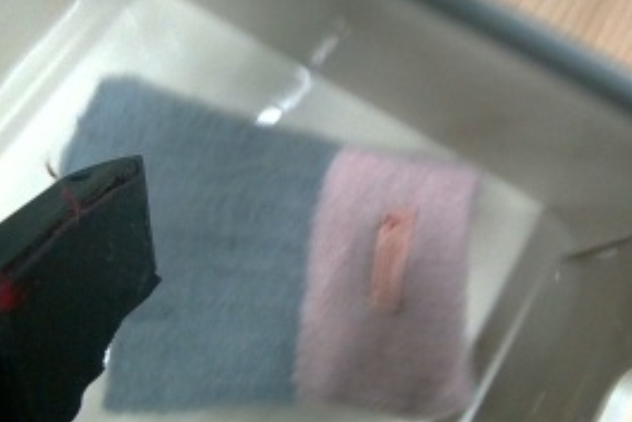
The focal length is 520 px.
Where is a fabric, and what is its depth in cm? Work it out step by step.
Position in the image: (258, 327)
Edges: (265, 401), (270, 129)
Span in the image = √((270 − 265)² + (401 − 129)²) = 272 px
Actual span ≈ 8.9 cm
Distance from the camera = focal length × actual span / span in the image = 520 × 8.9 / 272 = 17.0 cm
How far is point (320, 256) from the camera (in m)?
0.167
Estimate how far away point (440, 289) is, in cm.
15.7
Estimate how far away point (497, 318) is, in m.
0.190
